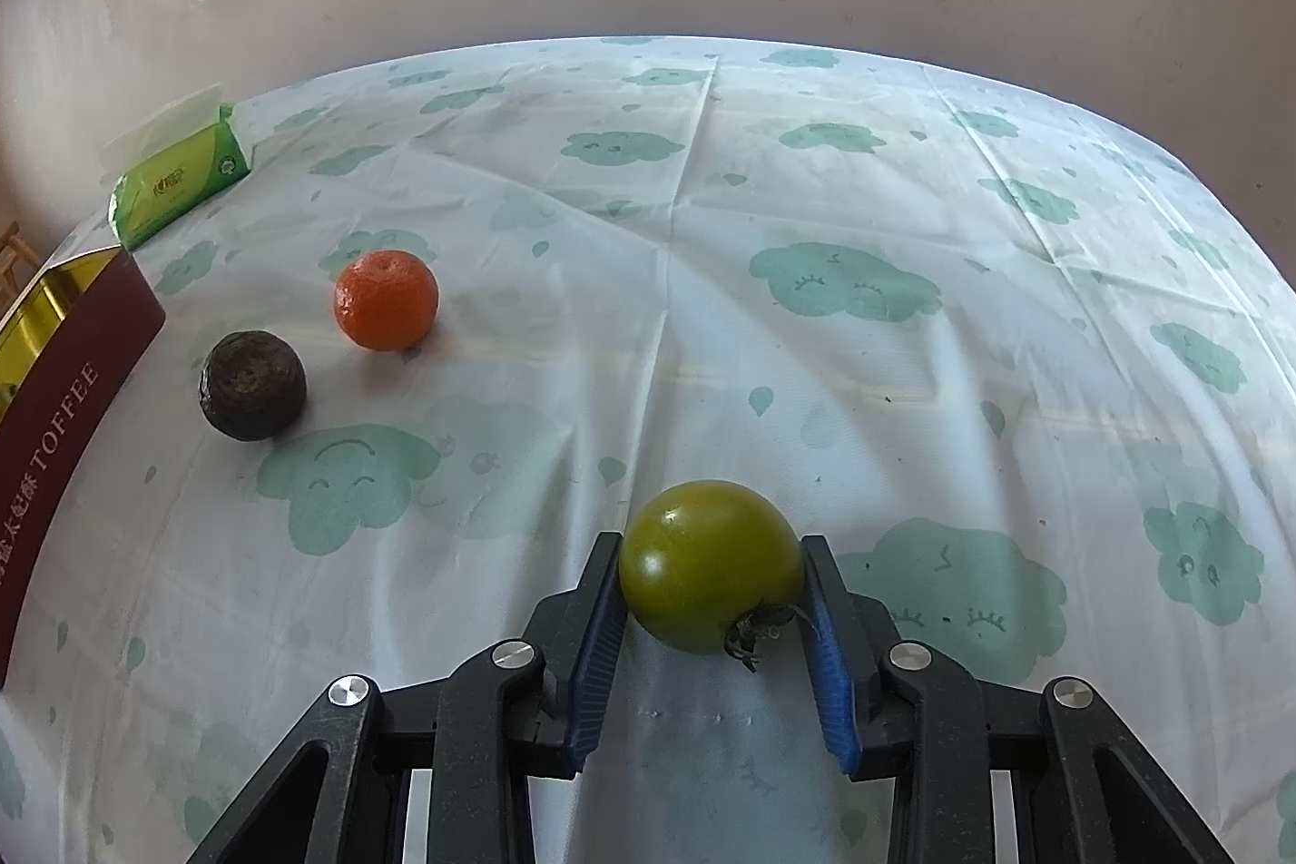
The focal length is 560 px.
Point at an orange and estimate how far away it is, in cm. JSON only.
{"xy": [386, 295], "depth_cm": 15.6}
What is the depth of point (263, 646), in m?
0.104
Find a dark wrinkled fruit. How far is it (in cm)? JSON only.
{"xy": [254, 385], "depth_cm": 13.7}
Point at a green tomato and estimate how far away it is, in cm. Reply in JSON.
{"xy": [708, 553], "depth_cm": 9.7}
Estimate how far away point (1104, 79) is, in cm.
53.9
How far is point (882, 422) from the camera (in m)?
0.156
